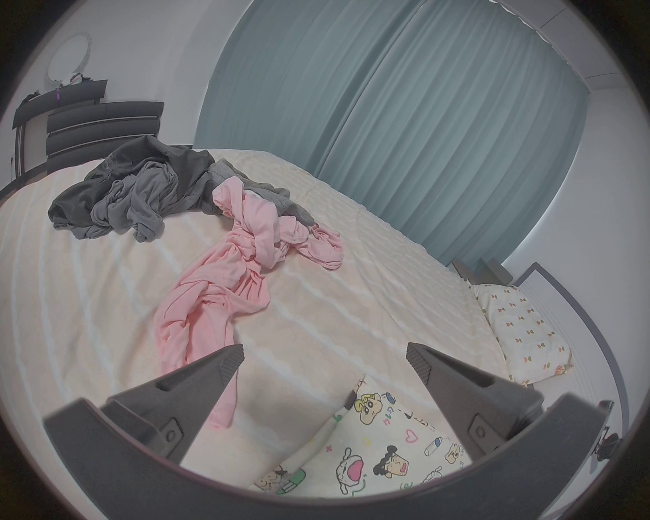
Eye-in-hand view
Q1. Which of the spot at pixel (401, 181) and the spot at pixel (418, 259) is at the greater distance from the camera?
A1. spot at pixel (401, 181)

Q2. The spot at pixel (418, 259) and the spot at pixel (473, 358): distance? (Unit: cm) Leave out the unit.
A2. 49.2

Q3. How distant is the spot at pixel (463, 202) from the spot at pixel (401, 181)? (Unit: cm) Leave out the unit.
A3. 48.3

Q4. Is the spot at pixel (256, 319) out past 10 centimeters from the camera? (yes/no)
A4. Yes

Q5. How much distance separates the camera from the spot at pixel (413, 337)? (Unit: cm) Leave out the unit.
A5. 33.6

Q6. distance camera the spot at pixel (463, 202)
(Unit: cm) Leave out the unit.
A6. 101.0

